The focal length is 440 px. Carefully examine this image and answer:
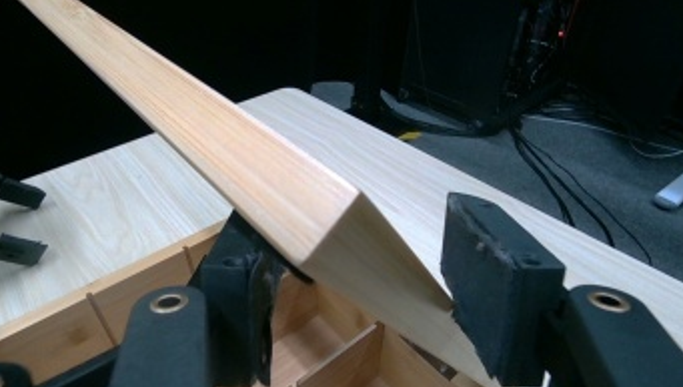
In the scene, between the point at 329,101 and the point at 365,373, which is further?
the point at 329,101

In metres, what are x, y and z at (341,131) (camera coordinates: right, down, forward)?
(0.000, -0.087, 0.613)

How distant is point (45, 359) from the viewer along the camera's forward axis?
0.283 m

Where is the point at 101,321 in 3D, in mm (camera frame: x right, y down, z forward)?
(-168, 90, 296)

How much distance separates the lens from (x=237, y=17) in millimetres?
1290

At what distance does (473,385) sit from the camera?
0.237 metres

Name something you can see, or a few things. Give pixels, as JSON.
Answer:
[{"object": "lid", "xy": [203, 129]}]

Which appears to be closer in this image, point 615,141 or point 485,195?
point 485,195

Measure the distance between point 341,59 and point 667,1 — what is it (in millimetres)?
1141

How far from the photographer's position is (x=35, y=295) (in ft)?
1.240

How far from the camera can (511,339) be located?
2.94 inches

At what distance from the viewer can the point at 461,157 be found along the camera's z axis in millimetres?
1659

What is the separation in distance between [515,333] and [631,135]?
2082 mm

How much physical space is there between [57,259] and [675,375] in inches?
19.02

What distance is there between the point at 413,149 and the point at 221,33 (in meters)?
0.932

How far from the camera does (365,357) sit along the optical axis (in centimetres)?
28.4

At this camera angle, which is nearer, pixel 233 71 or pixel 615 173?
pixel 233 71

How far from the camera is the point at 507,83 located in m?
1.738
